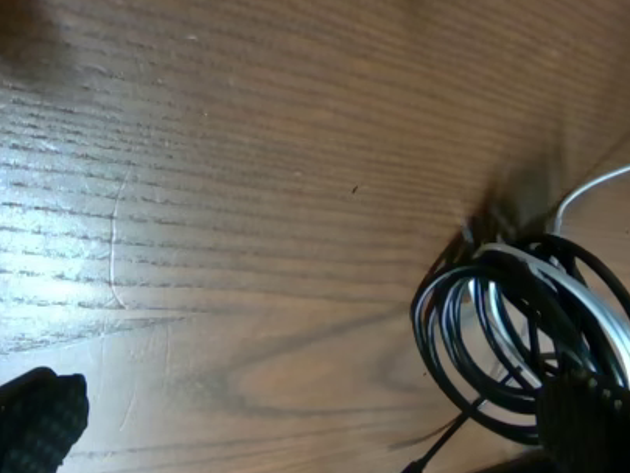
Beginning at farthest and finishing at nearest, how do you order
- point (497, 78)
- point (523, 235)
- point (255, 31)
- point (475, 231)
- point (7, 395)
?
point (523, 235) → point (475, 231) → point (497, 78) → point (255, 31) → point (7, 395)

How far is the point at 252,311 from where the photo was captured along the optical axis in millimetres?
202

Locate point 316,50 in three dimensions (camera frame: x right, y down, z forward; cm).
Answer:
(0.0, -5.7, 15.2)

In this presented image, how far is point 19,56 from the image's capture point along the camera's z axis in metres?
0.118

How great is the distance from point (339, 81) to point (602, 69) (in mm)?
134

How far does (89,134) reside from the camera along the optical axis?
0.136m

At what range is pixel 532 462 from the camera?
1.550ft

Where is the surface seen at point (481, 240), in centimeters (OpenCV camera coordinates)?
(8.2, 0.2, 24.9)

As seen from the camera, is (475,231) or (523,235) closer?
(475,231)

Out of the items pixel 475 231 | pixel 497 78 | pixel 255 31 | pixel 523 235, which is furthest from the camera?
pixel 523 235

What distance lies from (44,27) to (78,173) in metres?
0.039

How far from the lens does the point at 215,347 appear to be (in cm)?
20.3

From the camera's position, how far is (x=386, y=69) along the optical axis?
0.550ft

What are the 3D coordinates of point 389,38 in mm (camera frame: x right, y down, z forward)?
(24, -64, 161)

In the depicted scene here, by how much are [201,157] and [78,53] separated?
0.045 metres

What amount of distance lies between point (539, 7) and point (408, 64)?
59 millimetres

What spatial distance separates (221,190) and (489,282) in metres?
0.130

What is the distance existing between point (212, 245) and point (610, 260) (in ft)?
0.906

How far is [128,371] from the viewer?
7.43 inches

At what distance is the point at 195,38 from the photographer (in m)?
0.134

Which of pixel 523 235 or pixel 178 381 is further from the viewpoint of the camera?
pixel 523 235

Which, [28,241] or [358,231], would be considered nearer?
[28,241]

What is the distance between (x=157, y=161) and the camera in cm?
14.9
